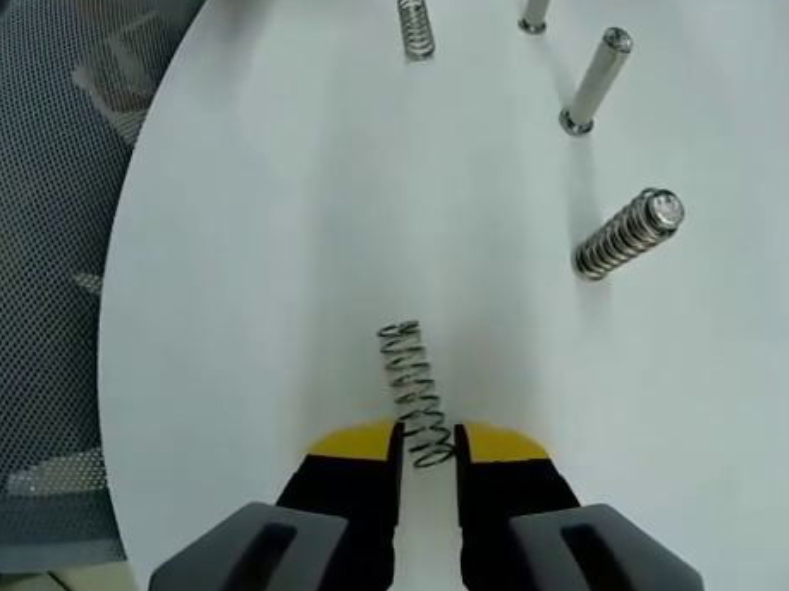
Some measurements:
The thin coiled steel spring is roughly 1.6 cm across.
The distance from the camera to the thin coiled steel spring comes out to 12.8 cm.
